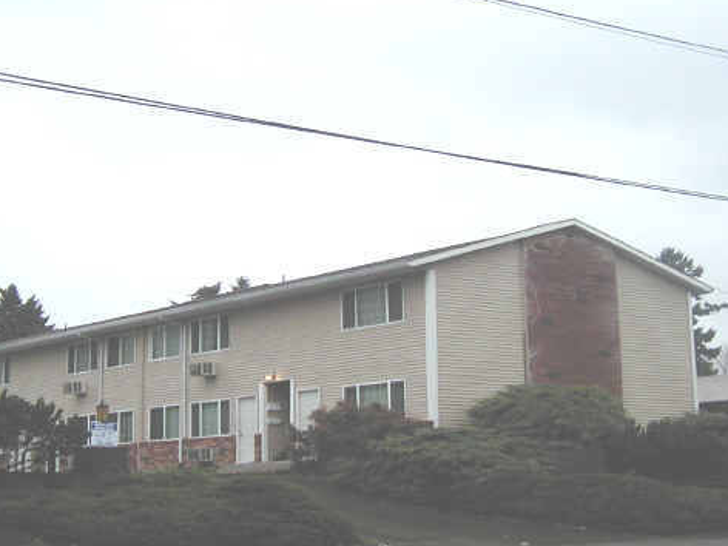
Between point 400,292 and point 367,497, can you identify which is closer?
point 367,497

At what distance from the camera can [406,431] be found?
23.3 m

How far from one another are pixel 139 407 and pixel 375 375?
10.8m

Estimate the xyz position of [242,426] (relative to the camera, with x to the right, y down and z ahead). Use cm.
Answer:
(-339, 430, 2973)

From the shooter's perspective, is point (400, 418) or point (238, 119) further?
point (400, 418)

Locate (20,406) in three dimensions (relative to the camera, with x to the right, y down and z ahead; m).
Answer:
(-6.02, 2.34, 18.50)

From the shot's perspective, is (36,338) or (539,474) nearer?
(539,474)

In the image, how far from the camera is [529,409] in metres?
24.2

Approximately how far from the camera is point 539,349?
87.2ft

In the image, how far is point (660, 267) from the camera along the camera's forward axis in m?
29.1

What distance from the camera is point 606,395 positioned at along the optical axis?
2552 centimetres

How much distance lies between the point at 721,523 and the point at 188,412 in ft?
58.6

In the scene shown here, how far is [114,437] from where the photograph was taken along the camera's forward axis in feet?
65.8

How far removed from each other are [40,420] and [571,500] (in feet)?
30.9

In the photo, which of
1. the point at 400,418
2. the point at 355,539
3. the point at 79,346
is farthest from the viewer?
the point at 79,346

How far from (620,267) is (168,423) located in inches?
560

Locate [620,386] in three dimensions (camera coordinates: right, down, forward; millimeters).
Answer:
(6661, 2942, 27794)

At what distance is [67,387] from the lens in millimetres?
36544

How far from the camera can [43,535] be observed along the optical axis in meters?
14.4

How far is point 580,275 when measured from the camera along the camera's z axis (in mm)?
27738

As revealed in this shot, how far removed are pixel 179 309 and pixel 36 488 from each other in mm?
14006

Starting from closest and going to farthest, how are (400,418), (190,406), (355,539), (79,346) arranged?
(355,539) < (400,418) < (190,406) < (79,346)

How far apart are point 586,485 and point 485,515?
1.96 metres
